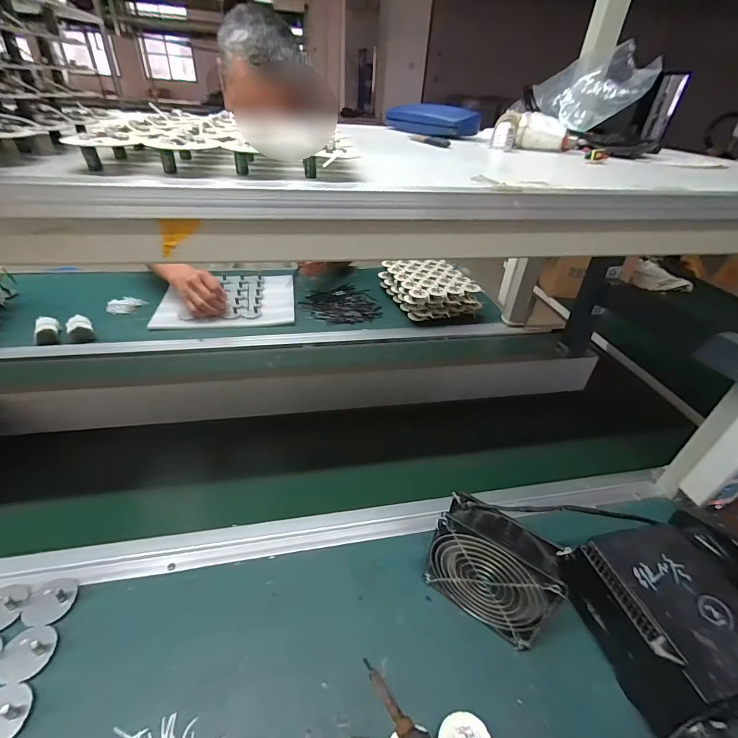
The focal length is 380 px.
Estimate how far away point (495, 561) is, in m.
0.359
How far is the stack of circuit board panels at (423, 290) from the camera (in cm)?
96.7
